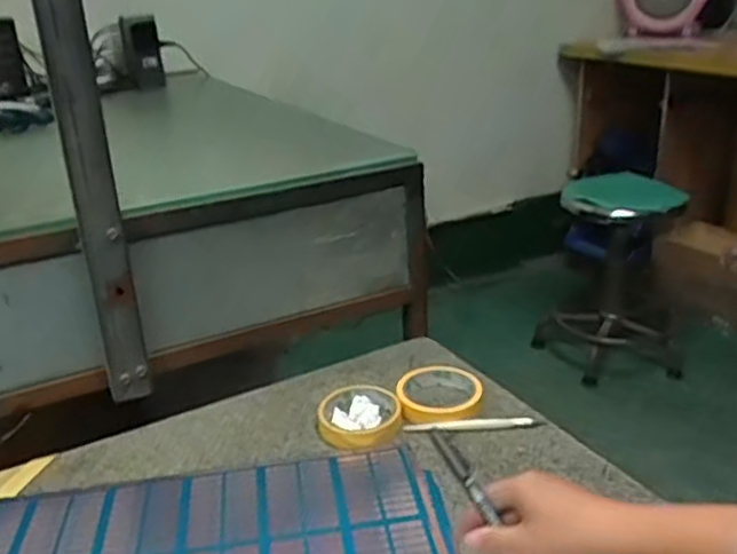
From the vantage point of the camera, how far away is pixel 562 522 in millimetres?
476

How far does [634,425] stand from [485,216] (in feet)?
3.356

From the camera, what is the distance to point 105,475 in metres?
0.720

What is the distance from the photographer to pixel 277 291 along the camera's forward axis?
2.823 feet

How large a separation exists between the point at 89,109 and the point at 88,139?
27 millimetres

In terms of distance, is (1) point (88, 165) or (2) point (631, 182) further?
(2) point (631, 182)

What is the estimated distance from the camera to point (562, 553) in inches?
18.62

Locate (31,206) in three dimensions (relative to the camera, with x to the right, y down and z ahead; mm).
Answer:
(-500, -104, 1086)

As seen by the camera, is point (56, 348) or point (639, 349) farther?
point (639, 349)

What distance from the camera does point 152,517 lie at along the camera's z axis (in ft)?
2.155

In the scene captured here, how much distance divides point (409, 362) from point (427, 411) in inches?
5.58

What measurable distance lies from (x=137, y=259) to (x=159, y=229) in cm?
4.1

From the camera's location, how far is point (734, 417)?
1696mm

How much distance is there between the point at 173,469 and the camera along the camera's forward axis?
72.8cm

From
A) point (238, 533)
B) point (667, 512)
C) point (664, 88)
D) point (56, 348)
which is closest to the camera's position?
point (667, 512)

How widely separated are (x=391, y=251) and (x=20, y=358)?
42.9cm

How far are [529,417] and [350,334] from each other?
0.304 m

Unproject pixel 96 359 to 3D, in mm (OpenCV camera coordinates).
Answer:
(-277, 85, 747)

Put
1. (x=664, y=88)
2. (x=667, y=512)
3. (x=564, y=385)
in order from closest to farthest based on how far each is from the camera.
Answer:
1. (x=667, y=512)
2. (x=564, y=385)
3. (x=664, y=88)

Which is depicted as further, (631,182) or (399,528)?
(631,182)

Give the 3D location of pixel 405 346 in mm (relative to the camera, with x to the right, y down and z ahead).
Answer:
(47, 87, 917)

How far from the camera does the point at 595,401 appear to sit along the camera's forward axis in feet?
5.541

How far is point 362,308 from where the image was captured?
93.3 cm
